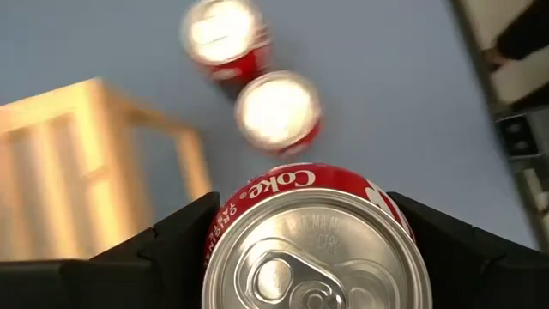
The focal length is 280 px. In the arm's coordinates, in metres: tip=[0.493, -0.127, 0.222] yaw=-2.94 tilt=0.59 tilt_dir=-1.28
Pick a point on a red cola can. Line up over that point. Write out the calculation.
Red cola can: pixel (226, 39)
Where the gripper would land: (302, 206)
Gap right in the picture ~ -0.051 m
Gap up in the picture ~ 0.125 m
Picture right, in the arm's axes = (cos(yaw), sin(yaw)) = (cos(-2.94), sin(-2.94)) = (-0.980, -0.200)
Picture up, in the arm's axes = (-sin(yaw), cos(yaw)) = (0.200, -0.980)
Move = gap right * picture right + gap up * picture up = -0.051 * (-0.980, -0.200) + 0.125 * (0.200, -0.980) = (0.075, -0.112) m
New position = tip + move = (0.493, -0.127) + (0.075, -0.112) = (0.568, -0.239) m
Length of the move = sqrt(0.075**2 + (-0.112)**2) = 0.135 m
Lined up before moving (within 0.02 m)? 0.135 >= 0.02, so no
